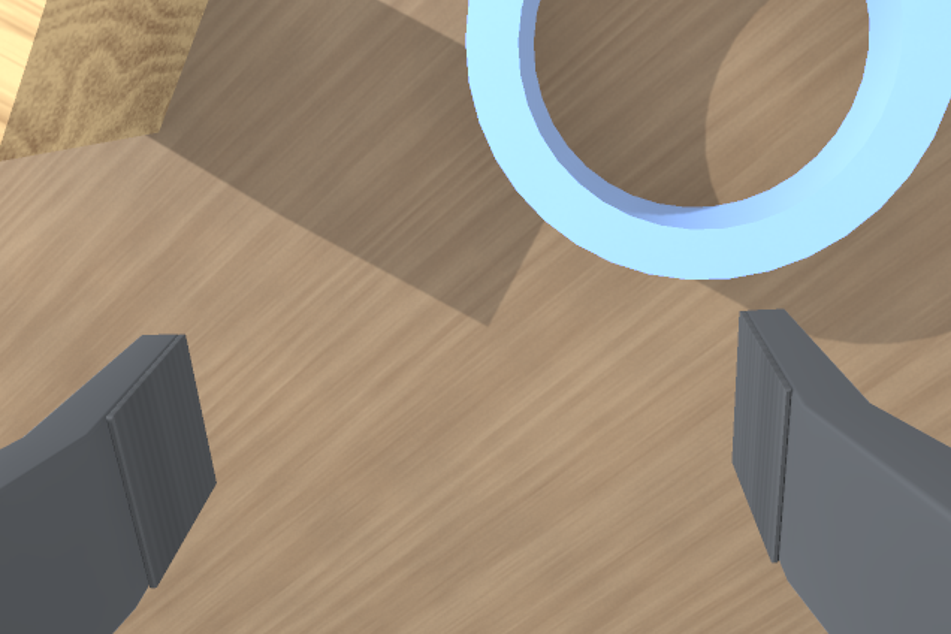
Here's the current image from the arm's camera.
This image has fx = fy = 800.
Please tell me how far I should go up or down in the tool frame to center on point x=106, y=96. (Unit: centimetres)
It's 2.3 centimeters up.
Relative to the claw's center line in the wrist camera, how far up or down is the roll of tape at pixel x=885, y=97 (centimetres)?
Approximately 2.6 centimeters up.
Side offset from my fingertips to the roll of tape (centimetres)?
About 8.0 centimeters to the right, I think.
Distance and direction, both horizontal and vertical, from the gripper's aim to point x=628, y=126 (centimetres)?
I'd say 3.2 centimeters to the right and 1.4 centimeters up.
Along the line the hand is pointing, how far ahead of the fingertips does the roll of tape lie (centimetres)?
Estimated 7.0 centimeters.
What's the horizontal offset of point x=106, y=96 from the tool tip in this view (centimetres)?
8.6 centimeters to the left, roughly.
